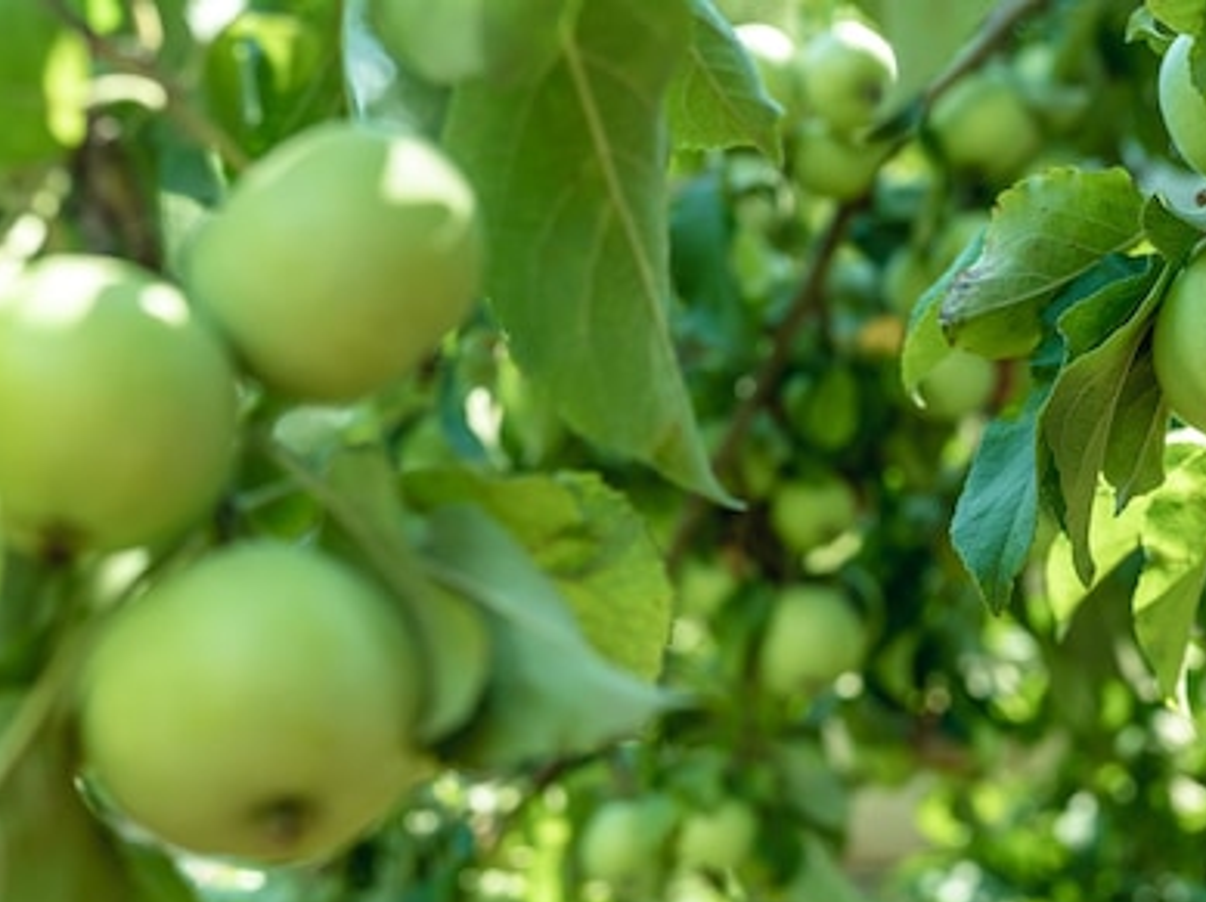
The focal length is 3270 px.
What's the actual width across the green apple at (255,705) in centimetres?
6.0 centimeters

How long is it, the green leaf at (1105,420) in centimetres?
8.0 centimeters

